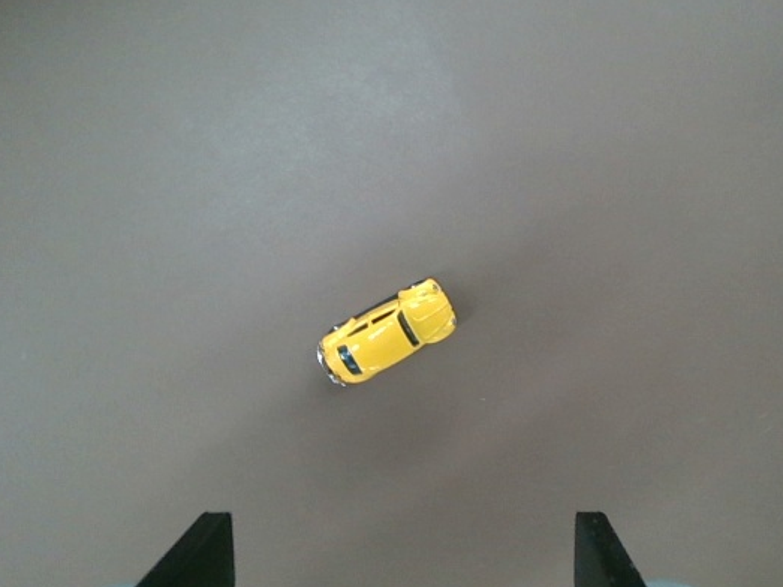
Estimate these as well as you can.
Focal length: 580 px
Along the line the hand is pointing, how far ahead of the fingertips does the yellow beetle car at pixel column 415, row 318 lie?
About 11.0 in.
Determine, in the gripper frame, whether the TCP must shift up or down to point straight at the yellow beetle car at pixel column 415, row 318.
Up.
